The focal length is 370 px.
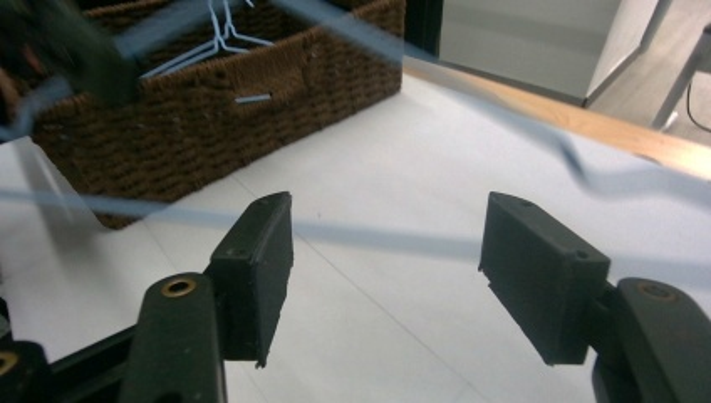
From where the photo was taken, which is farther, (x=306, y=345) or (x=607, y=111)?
(x=607, y=111)

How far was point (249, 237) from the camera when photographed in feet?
0.255

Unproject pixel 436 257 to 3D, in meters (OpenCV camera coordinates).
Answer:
(0.064, 0.043, 0.280)

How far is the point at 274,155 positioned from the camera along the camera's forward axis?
0.396 meters

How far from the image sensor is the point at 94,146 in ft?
0.920

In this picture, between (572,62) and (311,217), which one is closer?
(311,217)

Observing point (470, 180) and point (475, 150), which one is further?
point (475, 150)

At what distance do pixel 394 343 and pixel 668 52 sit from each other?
107.86 inches

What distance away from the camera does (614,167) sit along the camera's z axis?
34.5 centimetres

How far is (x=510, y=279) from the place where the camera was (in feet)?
0.292

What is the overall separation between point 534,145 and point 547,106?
0.439 feet

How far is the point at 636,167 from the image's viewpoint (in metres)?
0.343

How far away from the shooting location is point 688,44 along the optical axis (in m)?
2.149

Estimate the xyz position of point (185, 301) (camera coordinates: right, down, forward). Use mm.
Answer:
(-29, 17, 62)

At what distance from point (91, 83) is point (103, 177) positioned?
12.3cm

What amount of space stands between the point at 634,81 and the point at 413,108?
2023 mm

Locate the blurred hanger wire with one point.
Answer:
(403, 234)

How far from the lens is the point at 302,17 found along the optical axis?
56.6 centimetres
